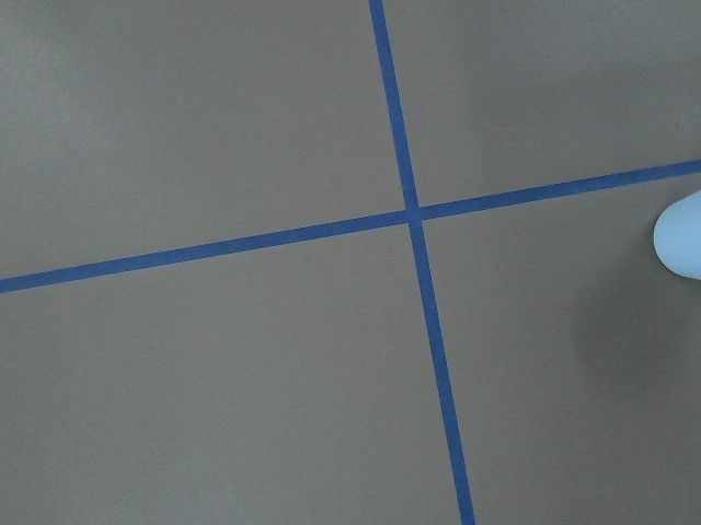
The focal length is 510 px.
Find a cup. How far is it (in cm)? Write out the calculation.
Location: (681, 235)
Edges: (676, 201), (676, 275)
Span in the image = 275 − 201 = 74 px
Actual span ≈ 5.1 cm
Depth = focal length × actual span ÷ span in the image = 510 × 5.1 ÷ 74 = 35.1 cm
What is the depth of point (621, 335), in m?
0.377
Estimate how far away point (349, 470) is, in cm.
37.7
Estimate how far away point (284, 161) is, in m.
0.380
